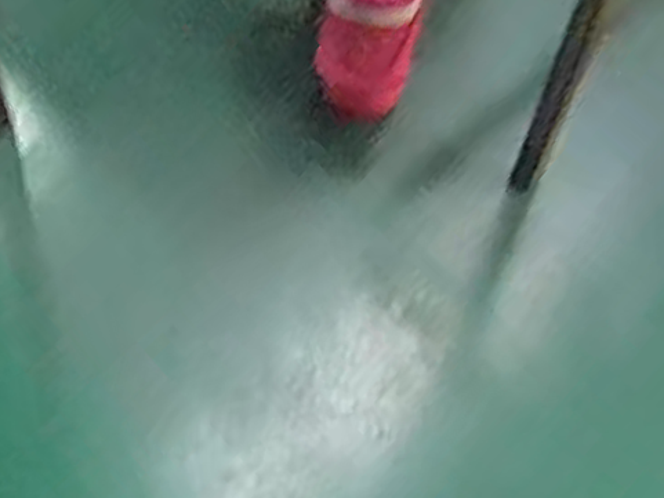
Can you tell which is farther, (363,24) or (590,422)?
(590,422)

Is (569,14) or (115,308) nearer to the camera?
(569,14)

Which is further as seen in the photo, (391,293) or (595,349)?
(595,349)

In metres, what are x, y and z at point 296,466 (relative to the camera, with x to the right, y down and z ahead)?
(-0.039, 0.235, 1.045)

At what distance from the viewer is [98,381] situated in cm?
125.9

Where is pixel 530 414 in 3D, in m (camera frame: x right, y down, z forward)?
(0.275, 0.229, 1.353)

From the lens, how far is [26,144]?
50.46 inches

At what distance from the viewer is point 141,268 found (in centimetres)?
136.1

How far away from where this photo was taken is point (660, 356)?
128.7 centimetres

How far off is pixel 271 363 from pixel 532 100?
445mm

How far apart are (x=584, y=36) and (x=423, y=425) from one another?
468 millimetres

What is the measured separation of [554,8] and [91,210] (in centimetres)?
66.3

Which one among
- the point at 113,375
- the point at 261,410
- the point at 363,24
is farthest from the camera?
the point at 113,375

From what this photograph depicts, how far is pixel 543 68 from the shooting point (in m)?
1.145

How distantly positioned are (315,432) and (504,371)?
0.391 m

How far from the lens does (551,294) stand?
4.238 ft

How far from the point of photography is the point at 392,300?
44.04 inches

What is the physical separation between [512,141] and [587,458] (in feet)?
1.550

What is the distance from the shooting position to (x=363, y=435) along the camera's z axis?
3.461 ft

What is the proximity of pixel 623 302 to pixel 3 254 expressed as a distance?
2.609 ft

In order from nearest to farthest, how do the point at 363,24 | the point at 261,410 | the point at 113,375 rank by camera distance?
the point at 261,410 → the point at 363,24 → the point at 113,375

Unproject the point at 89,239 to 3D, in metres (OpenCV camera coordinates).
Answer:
(-0.333, -0.013, 1.330)

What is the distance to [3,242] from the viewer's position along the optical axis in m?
1.215
